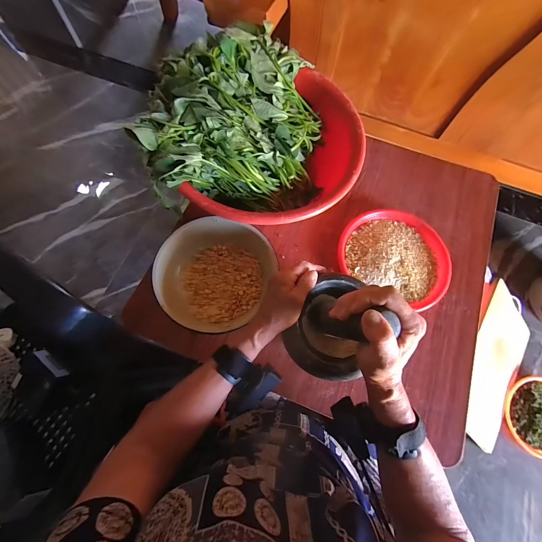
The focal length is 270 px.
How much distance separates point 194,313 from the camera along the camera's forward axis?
1.427 ft

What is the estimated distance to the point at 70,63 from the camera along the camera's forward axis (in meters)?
1.21

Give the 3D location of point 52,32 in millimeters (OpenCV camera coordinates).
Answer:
(-975, -1062, 1198)

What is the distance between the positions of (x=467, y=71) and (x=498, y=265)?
2.676 ft

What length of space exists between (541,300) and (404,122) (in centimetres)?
85.1

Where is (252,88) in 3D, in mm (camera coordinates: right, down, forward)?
(-31, -311, 457)

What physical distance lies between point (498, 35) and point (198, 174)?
2.018 ft

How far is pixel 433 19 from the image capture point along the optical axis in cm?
52.0

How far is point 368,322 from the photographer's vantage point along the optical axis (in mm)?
247

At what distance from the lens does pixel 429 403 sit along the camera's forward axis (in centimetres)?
43.0

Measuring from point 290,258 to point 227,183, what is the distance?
17.4 centimetres

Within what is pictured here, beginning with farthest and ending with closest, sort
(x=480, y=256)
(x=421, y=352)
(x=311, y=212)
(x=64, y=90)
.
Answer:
(x=64, y=90) > (x=480, y=256) > (x=421, y=352) > (x=311, y=212)

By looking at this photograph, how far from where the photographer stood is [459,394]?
43.9 centimetres

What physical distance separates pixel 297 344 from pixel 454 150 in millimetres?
795

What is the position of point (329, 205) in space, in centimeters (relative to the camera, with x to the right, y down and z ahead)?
(9.1, -10.2, 41.6)

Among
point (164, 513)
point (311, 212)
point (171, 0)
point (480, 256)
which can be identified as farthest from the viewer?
point (171, 0)

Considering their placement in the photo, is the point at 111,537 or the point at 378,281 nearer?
the point at 111,537

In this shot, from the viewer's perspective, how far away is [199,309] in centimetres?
44.6

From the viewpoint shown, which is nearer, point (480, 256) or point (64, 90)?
point (480, 256)

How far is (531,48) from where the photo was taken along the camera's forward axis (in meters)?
0.49

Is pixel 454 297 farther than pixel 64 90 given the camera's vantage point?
No

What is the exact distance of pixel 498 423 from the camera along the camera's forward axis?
2.897ft

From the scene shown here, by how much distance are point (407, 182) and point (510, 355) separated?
0.78m
